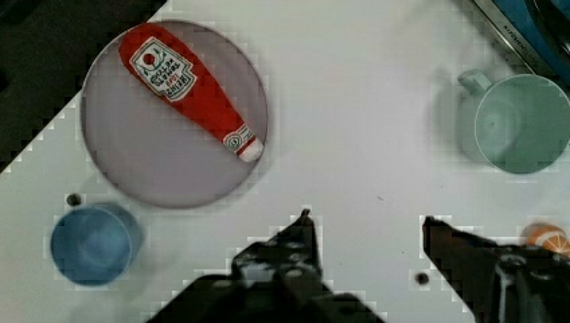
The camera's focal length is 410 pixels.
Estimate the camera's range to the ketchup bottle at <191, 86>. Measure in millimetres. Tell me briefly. 507 millimetres.
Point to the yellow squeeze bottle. I don't see any yellow squeeze bottle in this image.
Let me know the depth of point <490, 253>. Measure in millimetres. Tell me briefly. It's roughly 137 millimetres from the lens.
